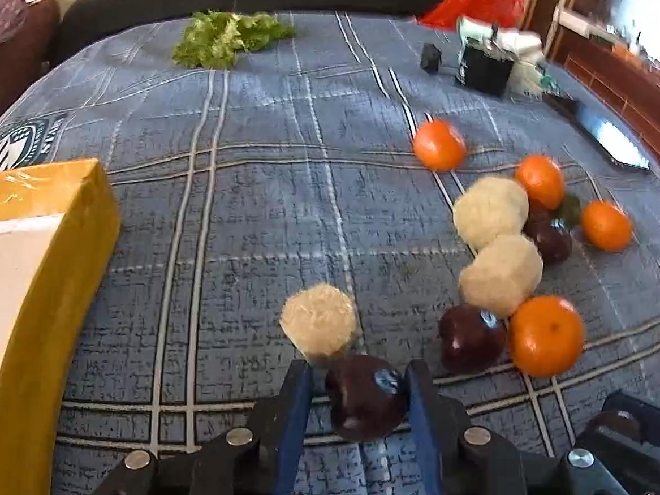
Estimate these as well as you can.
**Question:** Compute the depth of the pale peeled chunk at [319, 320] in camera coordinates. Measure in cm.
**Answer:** approximately 12.6 centimetres

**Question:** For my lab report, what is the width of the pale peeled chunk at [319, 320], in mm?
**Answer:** approximately 27 millimetres

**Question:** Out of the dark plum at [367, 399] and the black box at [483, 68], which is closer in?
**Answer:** the dark plum

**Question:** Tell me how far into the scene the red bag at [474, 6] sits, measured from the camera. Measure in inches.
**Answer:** approximately 31.4 inches

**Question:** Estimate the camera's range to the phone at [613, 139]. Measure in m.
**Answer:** approximately 0.304 metres

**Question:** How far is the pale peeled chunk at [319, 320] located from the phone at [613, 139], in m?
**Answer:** approximately 0.403 metres

